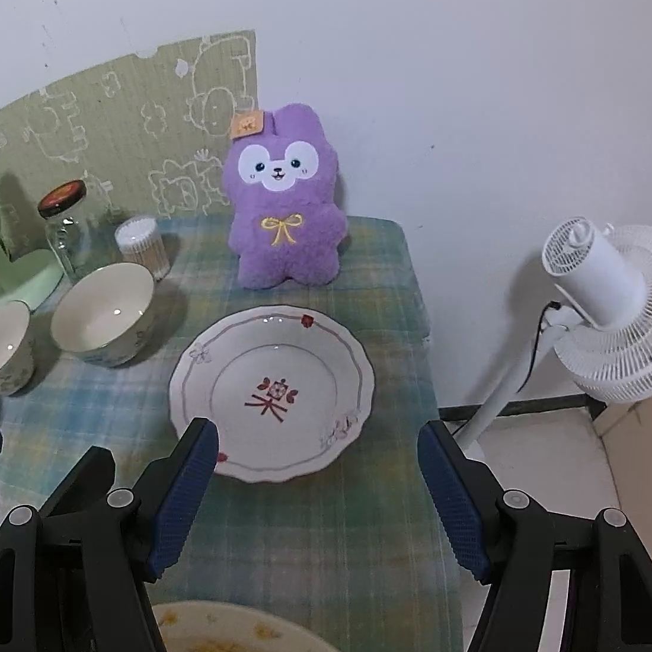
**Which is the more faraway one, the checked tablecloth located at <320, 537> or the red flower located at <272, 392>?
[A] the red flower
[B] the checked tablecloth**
A

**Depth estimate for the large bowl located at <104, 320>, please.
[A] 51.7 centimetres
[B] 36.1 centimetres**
B

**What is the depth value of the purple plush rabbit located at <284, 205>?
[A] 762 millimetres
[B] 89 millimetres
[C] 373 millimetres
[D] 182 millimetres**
C

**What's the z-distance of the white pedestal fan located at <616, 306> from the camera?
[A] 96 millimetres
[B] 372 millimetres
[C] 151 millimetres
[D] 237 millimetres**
B

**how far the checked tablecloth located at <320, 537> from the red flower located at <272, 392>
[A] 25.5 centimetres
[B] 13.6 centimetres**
B

